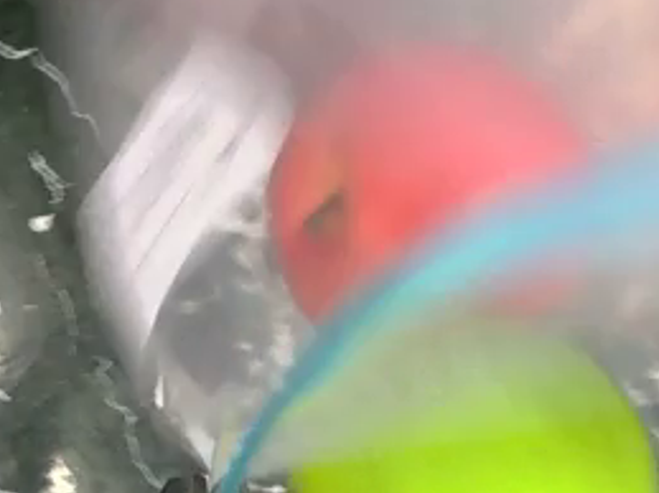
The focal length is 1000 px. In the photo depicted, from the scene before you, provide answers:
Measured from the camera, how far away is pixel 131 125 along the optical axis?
32.6cm

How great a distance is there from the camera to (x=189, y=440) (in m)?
0.36

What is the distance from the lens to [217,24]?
323 mm

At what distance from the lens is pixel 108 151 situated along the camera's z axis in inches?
12.88

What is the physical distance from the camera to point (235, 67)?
31.5 cm

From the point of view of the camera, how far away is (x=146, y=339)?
345 millimetres

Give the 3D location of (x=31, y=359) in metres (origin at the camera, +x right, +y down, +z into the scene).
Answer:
(-0.104, 0.039, 0.337)

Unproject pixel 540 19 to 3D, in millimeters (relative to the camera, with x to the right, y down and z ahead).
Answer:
(68, -73, 343)

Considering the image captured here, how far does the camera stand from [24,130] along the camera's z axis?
1.048 feet

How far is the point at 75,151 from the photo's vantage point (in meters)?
0.33

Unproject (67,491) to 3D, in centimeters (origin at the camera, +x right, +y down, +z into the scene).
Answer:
(-9.7, 9.0, 35.2)

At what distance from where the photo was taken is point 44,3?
0.31 meters

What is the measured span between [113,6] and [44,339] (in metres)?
0.11

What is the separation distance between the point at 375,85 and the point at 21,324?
0.14 meters
